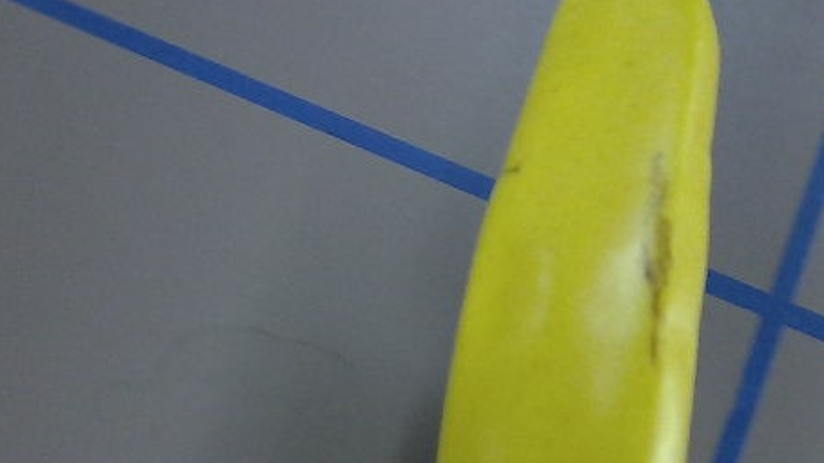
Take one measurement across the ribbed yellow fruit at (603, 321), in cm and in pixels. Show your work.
Actual size ≈ 3.7 cm
Endpoints: (464, 308), (697, 331)
Size in pixels = √((697 - 464)² + (331 - 308)²) = 234 px
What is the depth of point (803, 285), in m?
0.35
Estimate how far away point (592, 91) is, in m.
0.14
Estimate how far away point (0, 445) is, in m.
0.38
